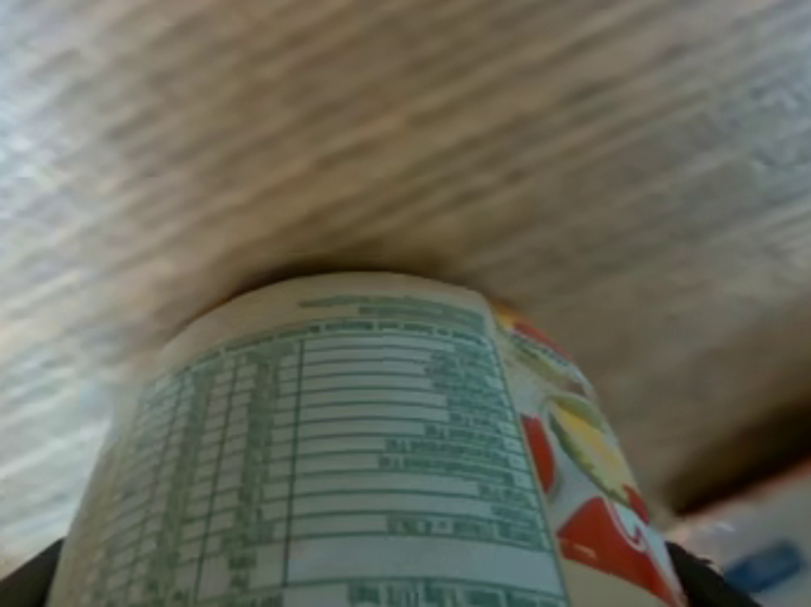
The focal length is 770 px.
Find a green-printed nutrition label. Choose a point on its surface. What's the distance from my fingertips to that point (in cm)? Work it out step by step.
Where the fingertips would meet: pixel (374, 578), depth ≈ 9.5 cm
Green-printed nutrition label: pixel (318, 513), depth ≈ 6.4 cm
Forward = object depth - fingertip depth = 6.4 - 9.5 = -3.1 cm
Right of the fingertips ≈ -0.5 cm
Down from the fingertips ≈ -1.7 cm
Total distance = sqrt(forward^2 + right^2 + down^2) = sqrt((-3.1)^2 + (-0.5)^2 + (-1.7)^2) = 3.6 cm
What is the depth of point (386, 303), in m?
0.09
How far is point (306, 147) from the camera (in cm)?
8.7
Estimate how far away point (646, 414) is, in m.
0.11
